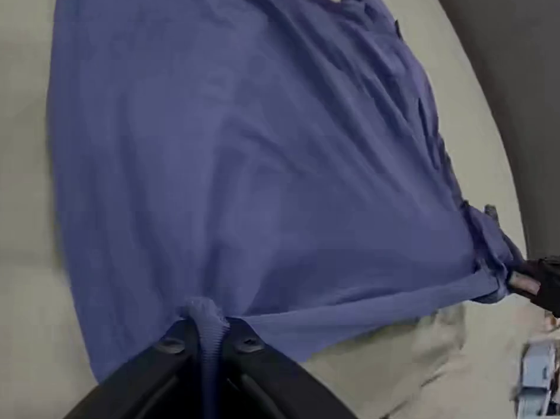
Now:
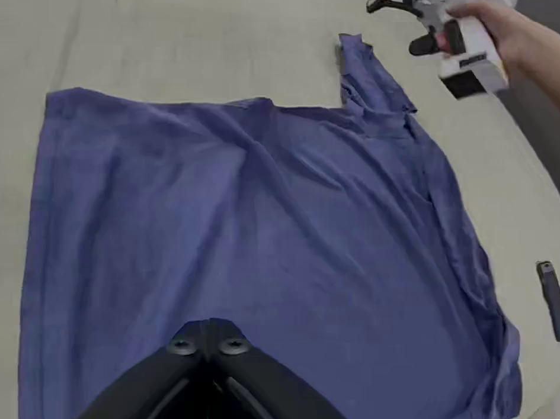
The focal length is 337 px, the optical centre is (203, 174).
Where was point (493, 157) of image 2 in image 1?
[457, 93]
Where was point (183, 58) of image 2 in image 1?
out of view
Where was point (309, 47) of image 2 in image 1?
out of view
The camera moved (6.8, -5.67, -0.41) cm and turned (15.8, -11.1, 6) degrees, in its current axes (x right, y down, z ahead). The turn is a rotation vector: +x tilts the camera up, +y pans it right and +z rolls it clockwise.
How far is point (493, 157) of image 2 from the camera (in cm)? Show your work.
Match in image 1: (457, 93)
Lens distortion: too large to triangulate
Estimated depth ≈ 53.3 cm
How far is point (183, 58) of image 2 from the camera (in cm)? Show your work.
Match in image 1: out of view, so can't triangulate
Estimated depth ≈ 39.9 cm
